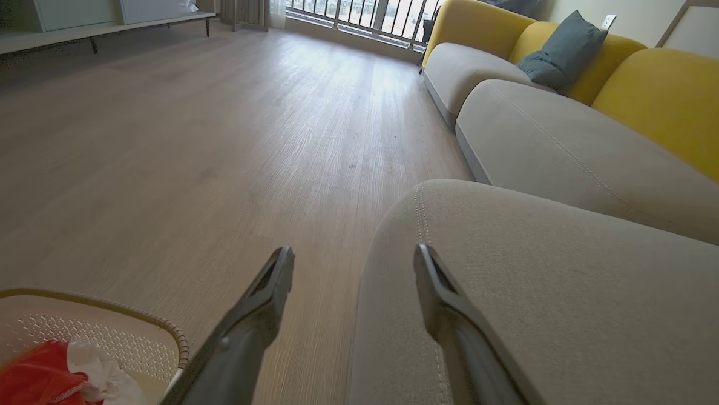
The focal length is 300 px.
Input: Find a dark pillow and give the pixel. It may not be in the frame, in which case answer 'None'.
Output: (559, 49)
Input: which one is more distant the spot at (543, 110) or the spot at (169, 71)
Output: the spot at (169, 71)
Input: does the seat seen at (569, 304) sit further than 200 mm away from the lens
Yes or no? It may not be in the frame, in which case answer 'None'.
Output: yes
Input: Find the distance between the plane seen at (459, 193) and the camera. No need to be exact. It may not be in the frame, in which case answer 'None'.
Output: None
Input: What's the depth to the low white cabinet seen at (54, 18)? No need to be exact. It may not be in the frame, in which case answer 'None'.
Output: about 1019 mm
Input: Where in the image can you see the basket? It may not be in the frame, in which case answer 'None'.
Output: (85, 328)
